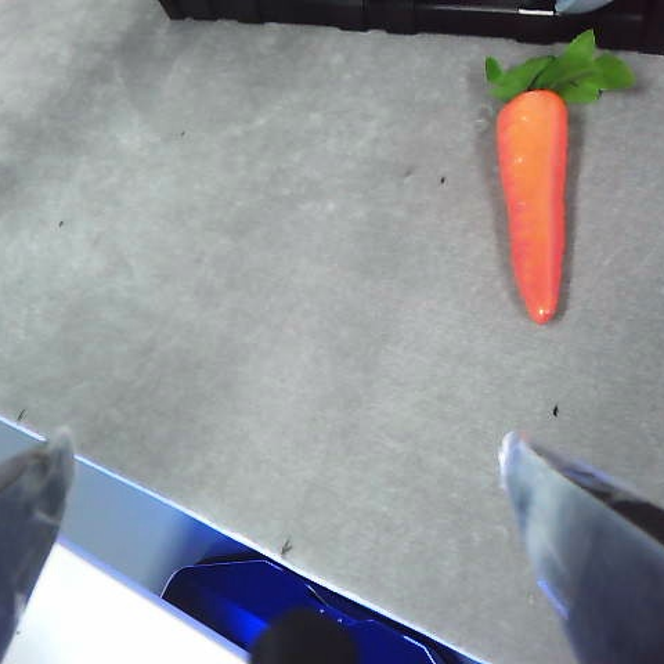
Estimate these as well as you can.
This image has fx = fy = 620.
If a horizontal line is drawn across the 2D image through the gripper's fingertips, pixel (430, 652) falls below it.
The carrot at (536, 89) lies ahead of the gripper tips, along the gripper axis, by 28.8 cm.
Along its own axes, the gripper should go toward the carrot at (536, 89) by 14.6 cm right and 7.1 cm up.
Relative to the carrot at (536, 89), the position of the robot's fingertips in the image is lower.
